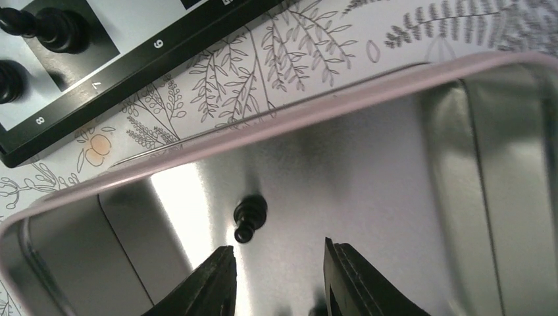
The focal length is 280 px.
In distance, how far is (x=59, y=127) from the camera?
120 mm

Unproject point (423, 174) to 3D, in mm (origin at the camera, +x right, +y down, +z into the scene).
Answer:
(66, 6, 130)

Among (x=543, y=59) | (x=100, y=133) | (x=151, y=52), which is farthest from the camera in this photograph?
(x=100, y=133)

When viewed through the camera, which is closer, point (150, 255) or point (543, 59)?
point (543, 59)

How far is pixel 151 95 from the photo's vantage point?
131mm

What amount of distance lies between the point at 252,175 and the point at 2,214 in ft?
0.465

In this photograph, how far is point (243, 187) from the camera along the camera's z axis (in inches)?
5.40

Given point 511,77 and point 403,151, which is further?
point 403,151

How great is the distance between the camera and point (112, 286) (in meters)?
0.139

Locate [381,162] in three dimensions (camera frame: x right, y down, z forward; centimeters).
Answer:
(4.7, 0.1, 13.0)

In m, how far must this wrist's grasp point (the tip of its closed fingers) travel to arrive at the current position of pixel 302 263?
0.056

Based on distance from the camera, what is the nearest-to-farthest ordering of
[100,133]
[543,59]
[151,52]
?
[543,59] < [151,52] < [100,133]

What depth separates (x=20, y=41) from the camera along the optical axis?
0.111 metres

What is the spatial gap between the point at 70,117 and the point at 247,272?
11.0cm

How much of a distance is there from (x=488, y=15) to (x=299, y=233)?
0.412 ft

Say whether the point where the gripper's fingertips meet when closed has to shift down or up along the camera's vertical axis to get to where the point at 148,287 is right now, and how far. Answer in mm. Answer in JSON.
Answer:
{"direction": "down", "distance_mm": 37}

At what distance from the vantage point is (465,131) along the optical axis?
0.406 ft

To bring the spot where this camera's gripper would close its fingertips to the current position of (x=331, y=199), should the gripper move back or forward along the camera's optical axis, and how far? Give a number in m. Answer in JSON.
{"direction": "forward", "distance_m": 0.041}

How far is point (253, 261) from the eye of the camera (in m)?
0.148

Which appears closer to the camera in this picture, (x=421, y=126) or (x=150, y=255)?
(x=421, y=126)

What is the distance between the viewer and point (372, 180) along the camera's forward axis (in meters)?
0.133

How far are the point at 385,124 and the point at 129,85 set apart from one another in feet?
0.360

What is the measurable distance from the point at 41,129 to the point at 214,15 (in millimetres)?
90

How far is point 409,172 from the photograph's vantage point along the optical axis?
0.130m

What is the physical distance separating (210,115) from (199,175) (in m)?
0.029

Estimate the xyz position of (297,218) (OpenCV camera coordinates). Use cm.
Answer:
(0.9, 2.9, 14.0)

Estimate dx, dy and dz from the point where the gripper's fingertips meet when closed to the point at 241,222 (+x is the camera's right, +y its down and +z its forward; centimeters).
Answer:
(-1.9, -0.7, 2.8)
